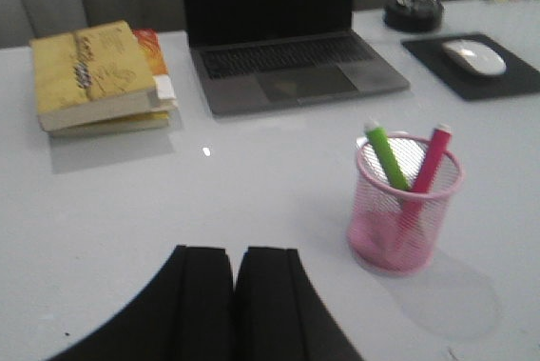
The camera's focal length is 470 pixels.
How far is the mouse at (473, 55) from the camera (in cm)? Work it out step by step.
True size ≈ 10.3 cm
Opposite edges: (450, 40), (501, 74)
Size in the image = sqrt((501 - 450)^2 + (74 - 40)^2) = 61 px
Distance from the camera = focal length * true size / size in the image = 470 * 10.3 / 61 = 79.4 cm
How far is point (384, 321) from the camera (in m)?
0.401
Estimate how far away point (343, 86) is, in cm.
69.7
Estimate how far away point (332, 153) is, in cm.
58.5
